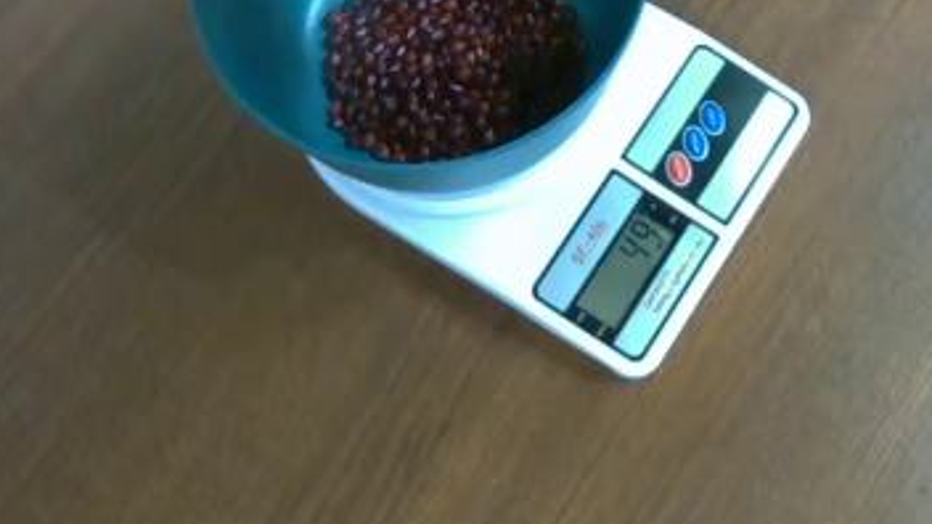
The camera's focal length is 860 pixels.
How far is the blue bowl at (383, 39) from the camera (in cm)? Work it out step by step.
Physical size: about 15.9 cm
Edges: (202, 39), (626, 39)
Size in the image = 626 - 202 = 424 px
Distance from the camera = focal length * physical size / size in the image = 860 * 15.9 / 424 = 32.2 cm
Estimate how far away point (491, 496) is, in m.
0.372
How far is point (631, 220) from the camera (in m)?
0.377
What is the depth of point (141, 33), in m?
0.425
